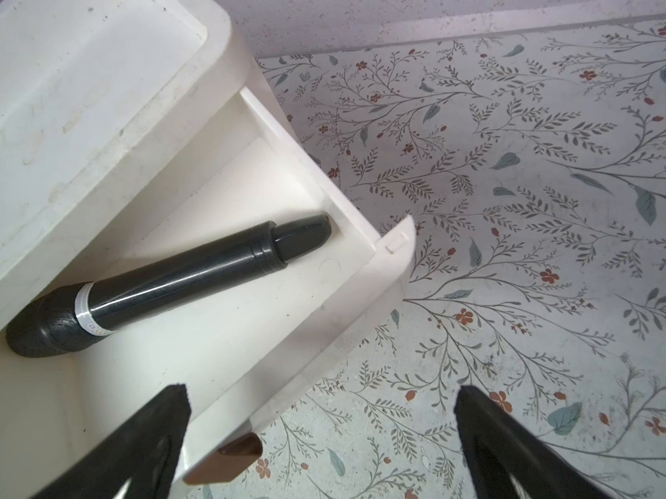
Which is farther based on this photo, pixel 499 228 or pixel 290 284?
pixel 499 228

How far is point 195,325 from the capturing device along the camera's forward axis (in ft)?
0.64

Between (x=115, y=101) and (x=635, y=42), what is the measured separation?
0.56 metres

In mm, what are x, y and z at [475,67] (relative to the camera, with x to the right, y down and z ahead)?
(200, -239, 398)

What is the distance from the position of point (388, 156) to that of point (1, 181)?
37.9cm

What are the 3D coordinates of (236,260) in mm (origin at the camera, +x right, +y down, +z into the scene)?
(-63, 7, 177)

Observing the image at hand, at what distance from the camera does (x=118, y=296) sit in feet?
0.59

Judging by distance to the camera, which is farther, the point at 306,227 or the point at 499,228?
the point at 499,228

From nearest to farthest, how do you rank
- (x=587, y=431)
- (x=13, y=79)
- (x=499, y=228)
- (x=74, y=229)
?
(x=74, y=229), (x=13, y=79), (x=587, y=431), (x=499, y=228)

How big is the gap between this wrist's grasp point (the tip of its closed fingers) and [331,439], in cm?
24.4

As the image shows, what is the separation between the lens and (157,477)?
80mm

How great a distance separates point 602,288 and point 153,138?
389 mm

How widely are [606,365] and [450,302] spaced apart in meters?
0.13

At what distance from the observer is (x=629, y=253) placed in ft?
0.92

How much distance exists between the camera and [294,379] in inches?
4.58

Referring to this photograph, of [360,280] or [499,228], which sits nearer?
[360,280]

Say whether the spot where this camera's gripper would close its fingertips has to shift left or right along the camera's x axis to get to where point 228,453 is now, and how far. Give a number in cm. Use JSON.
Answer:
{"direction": "left", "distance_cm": 4.5}

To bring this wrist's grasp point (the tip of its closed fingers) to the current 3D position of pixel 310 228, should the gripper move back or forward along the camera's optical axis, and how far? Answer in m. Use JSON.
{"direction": "forward", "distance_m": 0.082}

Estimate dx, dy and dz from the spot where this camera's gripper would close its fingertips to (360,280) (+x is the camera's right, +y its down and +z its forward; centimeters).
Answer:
(1.4, -3.7, 2.0)

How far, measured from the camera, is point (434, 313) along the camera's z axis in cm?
31.0

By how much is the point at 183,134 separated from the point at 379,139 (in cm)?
30.3

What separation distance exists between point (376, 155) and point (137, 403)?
0.36 m

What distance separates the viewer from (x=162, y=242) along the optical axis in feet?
0.71

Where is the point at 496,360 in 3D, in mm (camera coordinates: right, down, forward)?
(159, 101, 282)

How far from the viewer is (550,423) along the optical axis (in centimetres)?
25.7

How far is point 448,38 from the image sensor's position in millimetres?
437

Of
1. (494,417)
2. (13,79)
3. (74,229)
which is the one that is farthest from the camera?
(13,79)
